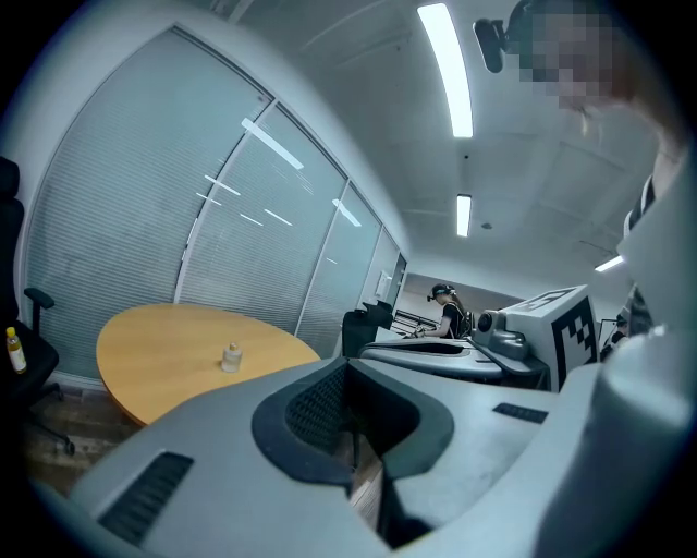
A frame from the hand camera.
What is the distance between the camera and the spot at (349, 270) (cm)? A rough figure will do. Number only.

213

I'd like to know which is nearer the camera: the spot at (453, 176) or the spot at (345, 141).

spot at (345, 141)

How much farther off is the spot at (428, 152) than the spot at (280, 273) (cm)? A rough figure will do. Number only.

70

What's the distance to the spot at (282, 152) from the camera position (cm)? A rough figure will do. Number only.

105

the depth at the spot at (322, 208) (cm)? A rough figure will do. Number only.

154

